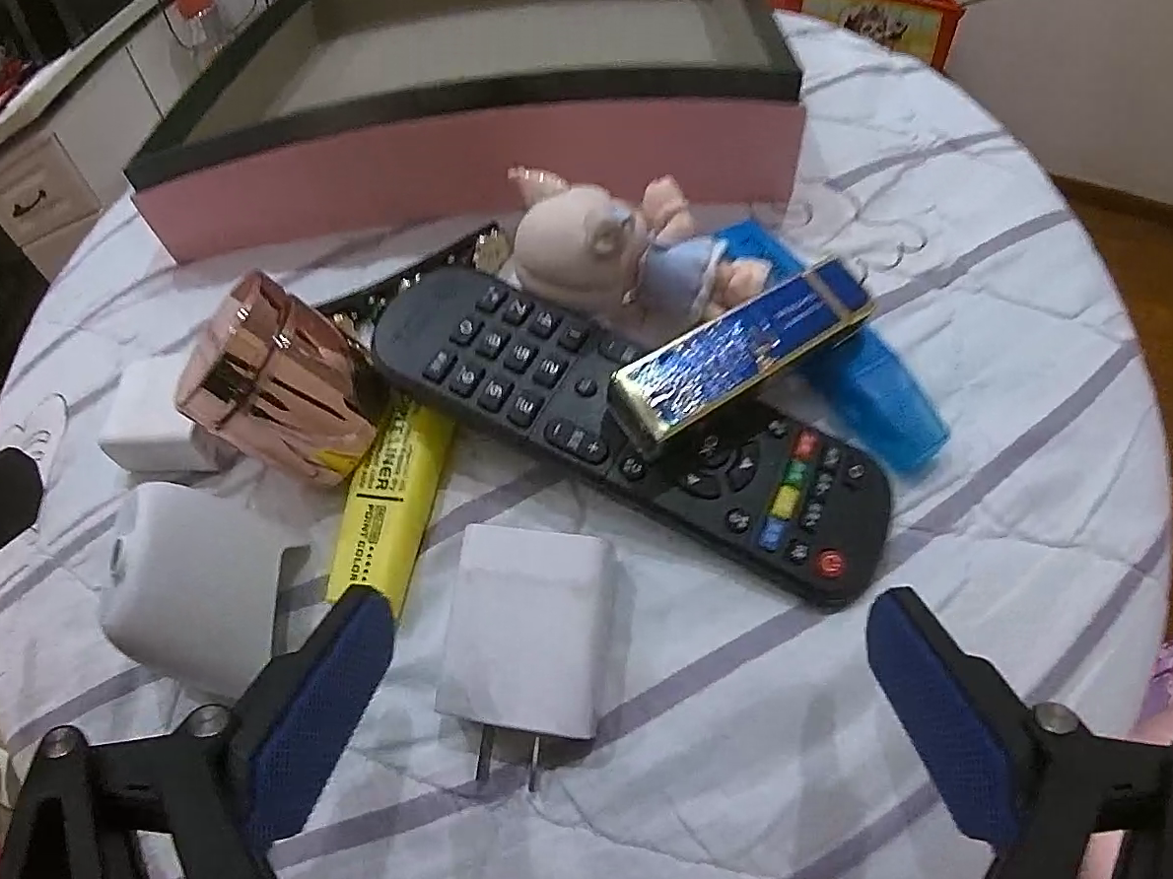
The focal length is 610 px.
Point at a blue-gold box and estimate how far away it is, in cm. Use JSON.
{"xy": [700, 371], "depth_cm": 14.3}
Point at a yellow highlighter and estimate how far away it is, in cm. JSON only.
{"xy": [393, 488], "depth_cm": 15.6}
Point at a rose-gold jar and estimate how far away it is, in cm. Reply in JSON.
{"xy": [273, 376], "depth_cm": 13.6}
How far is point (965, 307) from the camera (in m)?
0.192
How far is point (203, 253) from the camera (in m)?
0.225
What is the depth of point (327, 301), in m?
0.204
